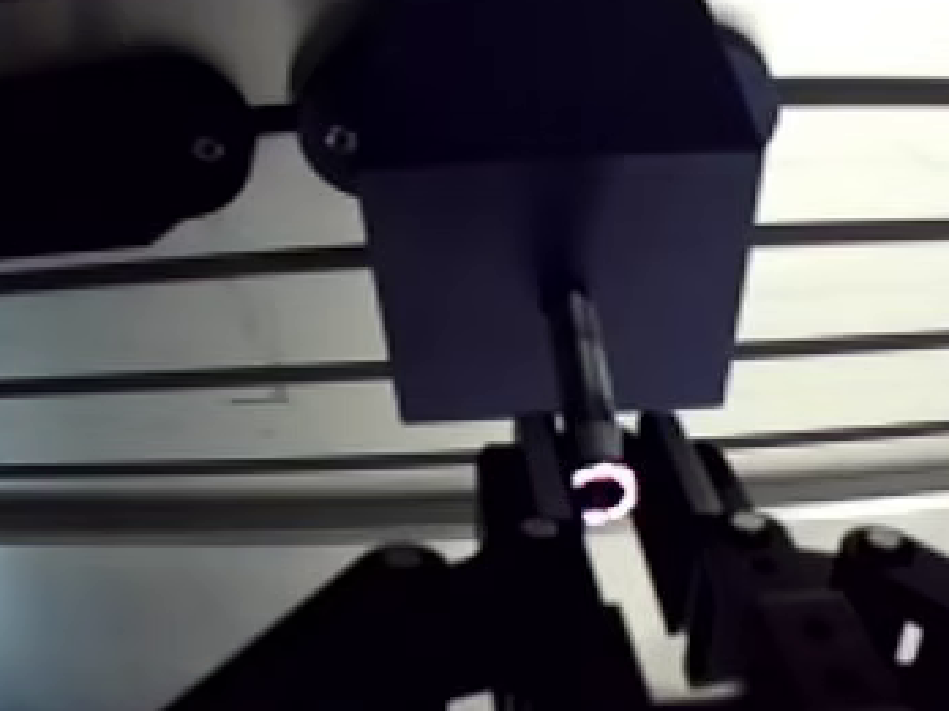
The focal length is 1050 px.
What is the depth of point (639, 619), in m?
0.441
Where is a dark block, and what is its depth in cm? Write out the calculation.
Pixel: (549, 115)
Endpoints: (359, 204), (757, 182)
Size in pixels = sqrt((757 - 359)^2 + (204 - 182)^2) = 399 px
True size ≈ 7.3 cm
Depth = focal length * true size / size in pixels = 1050 * 7.3 / 399 = 19.2 cm
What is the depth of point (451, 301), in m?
0.209
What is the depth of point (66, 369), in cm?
33.9
